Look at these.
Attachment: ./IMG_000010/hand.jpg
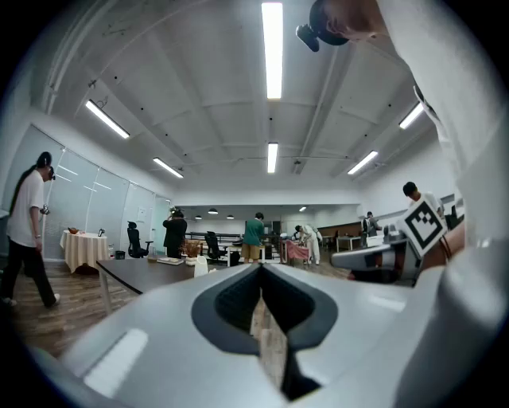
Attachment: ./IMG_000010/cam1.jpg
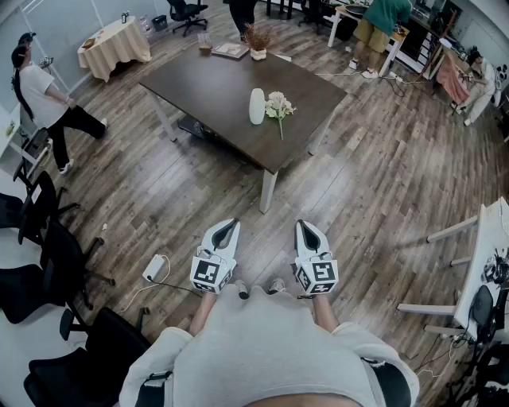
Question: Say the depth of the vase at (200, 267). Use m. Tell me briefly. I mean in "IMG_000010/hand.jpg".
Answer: I'd estimate 0.53 m.

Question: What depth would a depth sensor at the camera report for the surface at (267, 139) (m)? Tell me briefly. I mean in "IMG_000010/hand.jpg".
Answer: Close to 3.01 m.

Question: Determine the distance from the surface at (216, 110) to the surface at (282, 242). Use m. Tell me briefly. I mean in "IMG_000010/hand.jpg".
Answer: Somewhere around 4.16 m.

